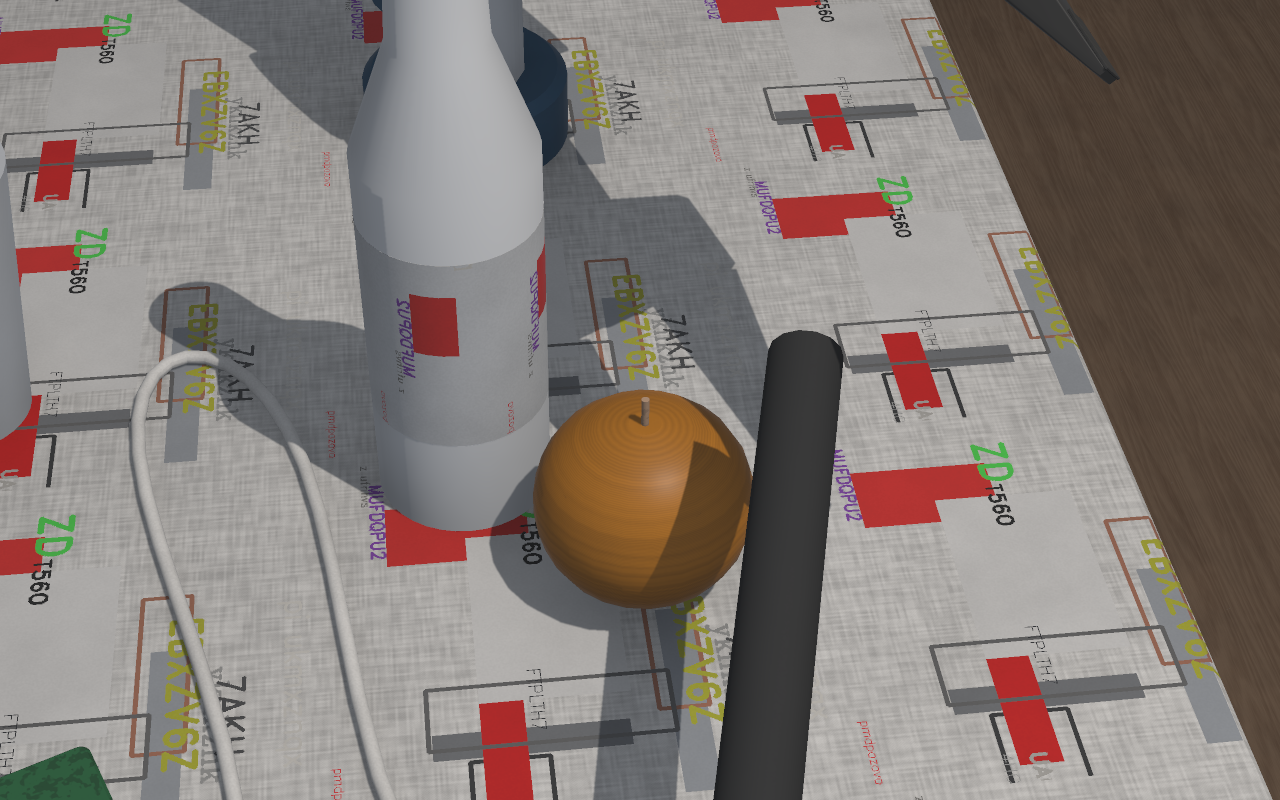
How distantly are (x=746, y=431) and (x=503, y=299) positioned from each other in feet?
0.444

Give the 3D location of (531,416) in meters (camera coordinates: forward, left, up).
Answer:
(0.691, 0.036, -0.005)

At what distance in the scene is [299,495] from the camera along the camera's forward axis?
72.1cm

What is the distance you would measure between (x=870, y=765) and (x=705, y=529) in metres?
0.088

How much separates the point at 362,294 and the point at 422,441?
5.4 cm

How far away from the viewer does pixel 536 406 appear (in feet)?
2.271

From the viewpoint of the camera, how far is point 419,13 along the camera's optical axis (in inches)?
23.24

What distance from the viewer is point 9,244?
0.701m

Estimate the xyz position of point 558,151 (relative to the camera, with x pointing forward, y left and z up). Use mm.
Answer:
(869, 34, 104)

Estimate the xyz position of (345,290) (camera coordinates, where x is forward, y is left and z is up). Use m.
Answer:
(0.806, 0.114, 0.042)

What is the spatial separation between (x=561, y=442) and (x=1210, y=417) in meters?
1.424

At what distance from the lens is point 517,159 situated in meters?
0.624

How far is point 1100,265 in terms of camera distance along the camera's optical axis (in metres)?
2.139

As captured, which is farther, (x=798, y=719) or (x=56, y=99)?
(x=56, y=99)

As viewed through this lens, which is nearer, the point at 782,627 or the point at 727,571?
the point at 782,627

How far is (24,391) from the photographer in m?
0.743

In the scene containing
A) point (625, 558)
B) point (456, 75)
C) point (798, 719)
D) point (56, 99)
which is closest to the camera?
point (798, 719)

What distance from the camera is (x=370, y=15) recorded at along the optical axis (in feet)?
3.133

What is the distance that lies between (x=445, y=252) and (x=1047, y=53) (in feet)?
6.302

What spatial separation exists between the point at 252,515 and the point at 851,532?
0.675 ft

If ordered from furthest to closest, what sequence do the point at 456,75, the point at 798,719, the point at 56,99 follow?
the point at 56,99, the point at 456,75, the point at 798,719

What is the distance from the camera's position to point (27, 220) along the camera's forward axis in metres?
0.837

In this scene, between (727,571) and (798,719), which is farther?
(727,571)
